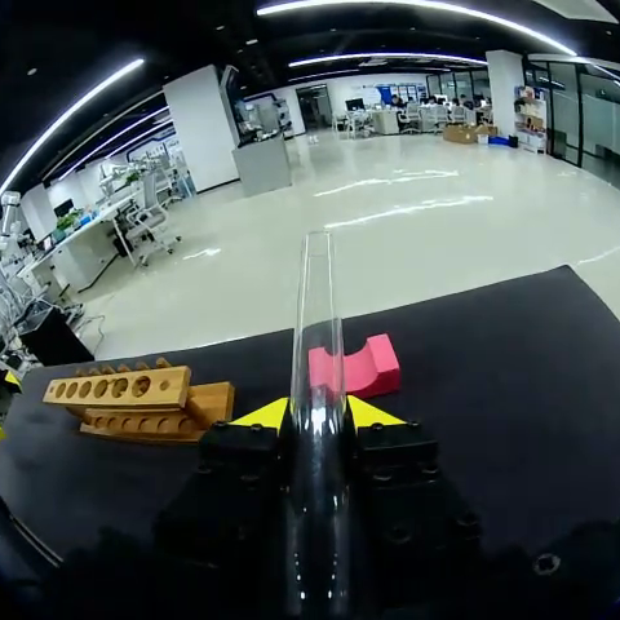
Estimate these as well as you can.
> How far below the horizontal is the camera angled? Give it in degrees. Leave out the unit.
41
